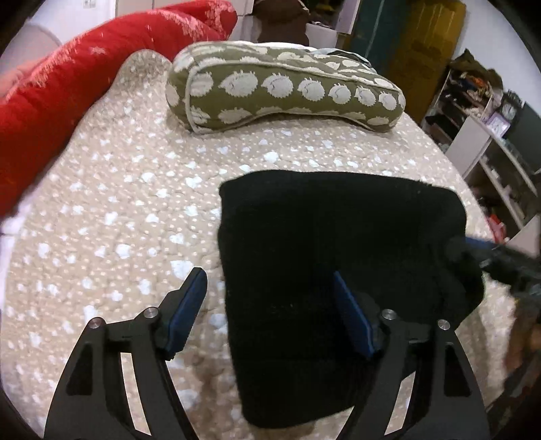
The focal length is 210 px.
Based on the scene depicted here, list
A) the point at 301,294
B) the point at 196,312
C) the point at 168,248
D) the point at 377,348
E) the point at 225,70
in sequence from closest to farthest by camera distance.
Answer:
the point at 377,348, the point at 196,312, the point at 301,294, the point at 168,248, the point at 225,70

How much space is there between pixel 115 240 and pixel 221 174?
128 mm

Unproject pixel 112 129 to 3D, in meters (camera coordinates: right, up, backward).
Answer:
(-0.262, 0.155, -0.253)

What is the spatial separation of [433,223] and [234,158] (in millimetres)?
222

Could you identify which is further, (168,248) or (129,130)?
(129,130)

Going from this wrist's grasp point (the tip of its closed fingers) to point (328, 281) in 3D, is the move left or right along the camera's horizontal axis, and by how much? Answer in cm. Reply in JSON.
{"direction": "right", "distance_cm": 4.0}

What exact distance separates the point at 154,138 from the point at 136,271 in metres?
0.20

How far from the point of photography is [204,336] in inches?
4.79

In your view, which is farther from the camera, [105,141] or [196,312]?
[105,141]

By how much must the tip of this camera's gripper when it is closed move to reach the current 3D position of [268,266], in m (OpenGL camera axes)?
(0.001, 0.006, -0.003)

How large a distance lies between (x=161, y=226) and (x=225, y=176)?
85 millimetres

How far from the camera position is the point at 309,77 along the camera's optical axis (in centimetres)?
23.7

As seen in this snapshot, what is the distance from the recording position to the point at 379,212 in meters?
0.15

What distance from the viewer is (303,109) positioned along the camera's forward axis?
27.4 cm

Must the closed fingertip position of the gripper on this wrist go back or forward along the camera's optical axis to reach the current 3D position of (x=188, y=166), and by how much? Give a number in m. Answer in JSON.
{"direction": "forward", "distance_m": 0.087}

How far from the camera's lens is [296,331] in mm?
114

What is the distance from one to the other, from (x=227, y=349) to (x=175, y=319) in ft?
0.22

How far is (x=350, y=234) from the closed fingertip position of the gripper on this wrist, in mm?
68

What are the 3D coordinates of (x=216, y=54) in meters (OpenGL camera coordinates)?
(-0.064, 0.208, -0.193)

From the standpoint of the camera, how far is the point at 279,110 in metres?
0.27

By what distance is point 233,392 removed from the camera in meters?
0.10

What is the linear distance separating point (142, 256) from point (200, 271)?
7.4cm

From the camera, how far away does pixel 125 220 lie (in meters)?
0.17

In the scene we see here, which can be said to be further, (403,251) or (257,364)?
(403,251)

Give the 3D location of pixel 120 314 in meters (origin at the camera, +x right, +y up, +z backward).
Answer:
(-0.111, -0.070, -0.117)

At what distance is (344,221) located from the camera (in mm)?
147

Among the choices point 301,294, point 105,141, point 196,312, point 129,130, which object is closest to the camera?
point 196,312
